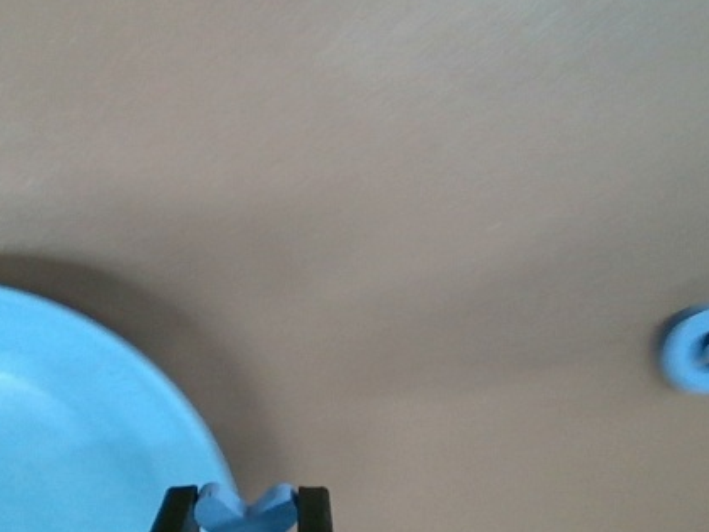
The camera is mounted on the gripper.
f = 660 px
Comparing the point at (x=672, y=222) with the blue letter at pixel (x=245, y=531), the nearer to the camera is the blue letter at pixel (x=245, y=531).
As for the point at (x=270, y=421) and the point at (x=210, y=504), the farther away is the point at (x=270, y=421).
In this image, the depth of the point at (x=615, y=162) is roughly 238mm.
